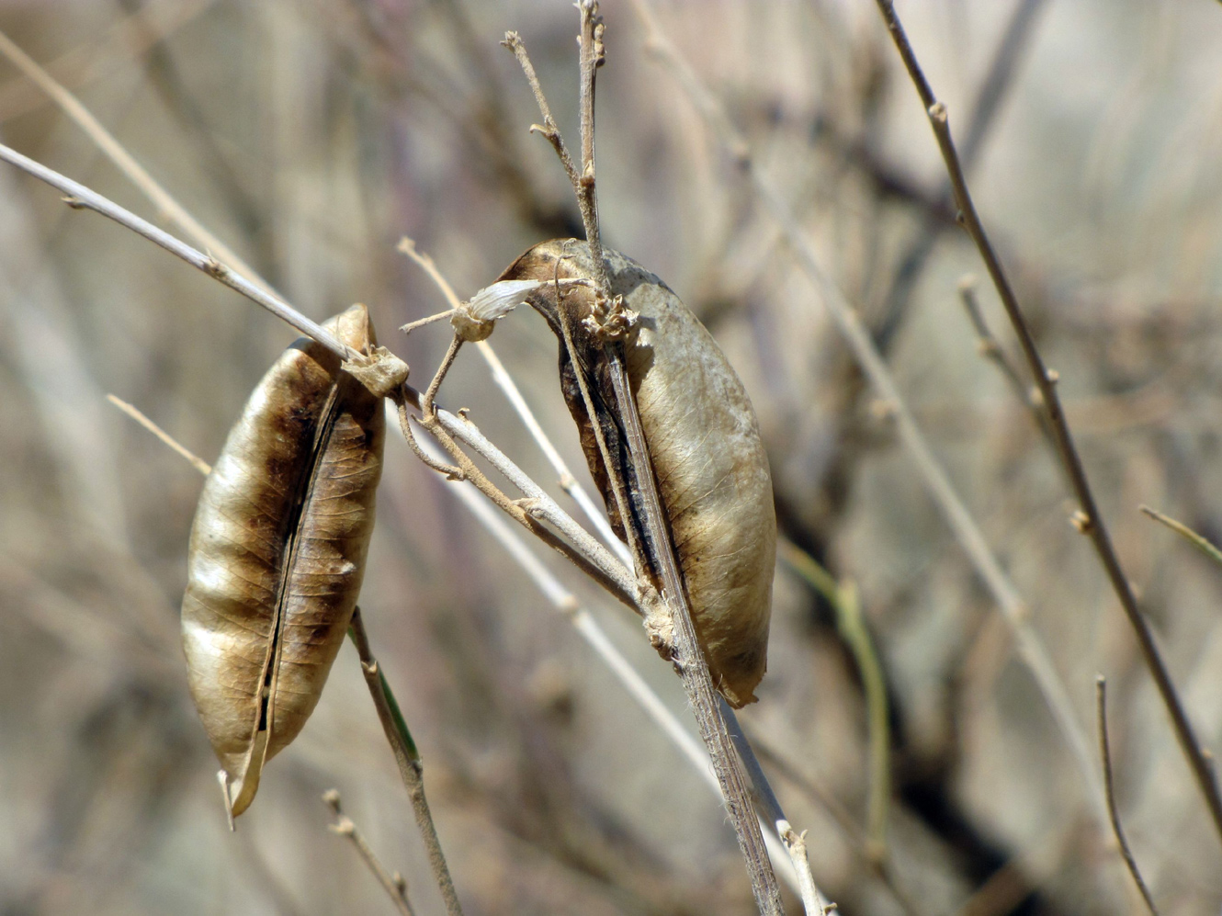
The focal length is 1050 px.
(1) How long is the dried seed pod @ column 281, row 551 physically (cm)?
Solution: 3.1 centimetres.
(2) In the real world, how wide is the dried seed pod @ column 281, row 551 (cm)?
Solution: 1.1 centimetres.
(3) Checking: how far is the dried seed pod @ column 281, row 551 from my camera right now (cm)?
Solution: 6.4 centimetres.
